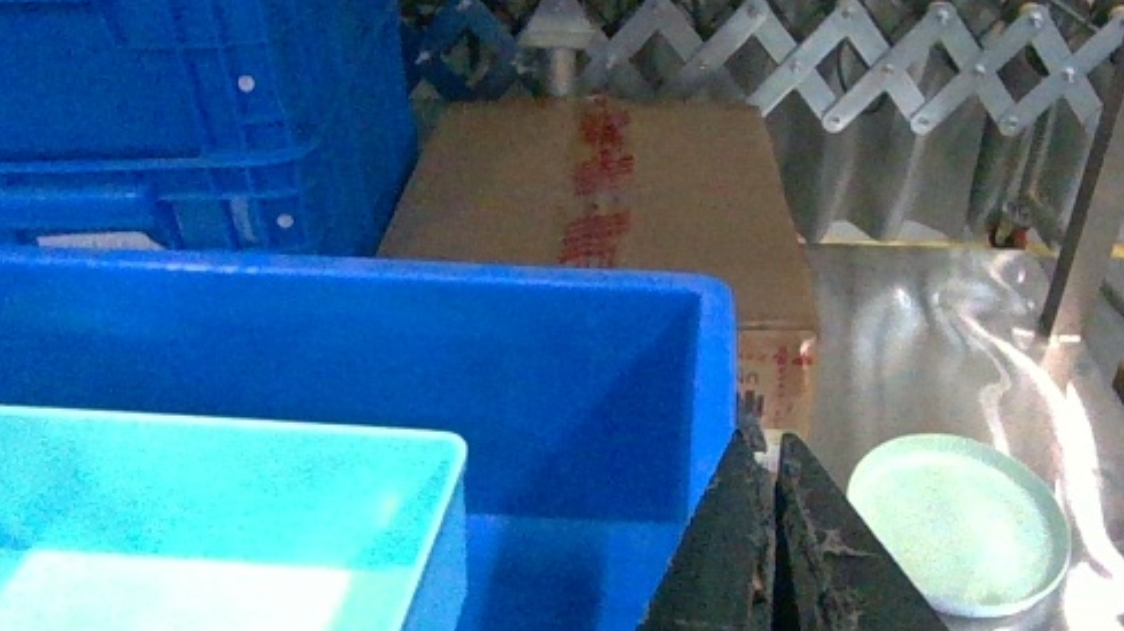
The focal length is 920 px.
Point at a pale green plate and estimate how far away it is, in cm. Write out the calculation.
Pixel: (957, 524)
Opposite edges: (902, 436), (1039, 608)
Apparent size = √((1039 - 902)² + (608 - 436)²) = 220 px
Physical size ≈ 19.0 cm
Distance = focal length × physical size / apparent size = 920 × 19.0 / 220 = 79.5 cm
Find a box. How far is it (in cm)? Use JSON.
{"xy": [161, 602], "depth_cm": 49.0}
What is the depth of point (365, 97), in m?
0.801
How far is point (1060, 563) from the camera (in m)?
0.732
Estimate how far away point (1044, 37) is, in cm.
105.7
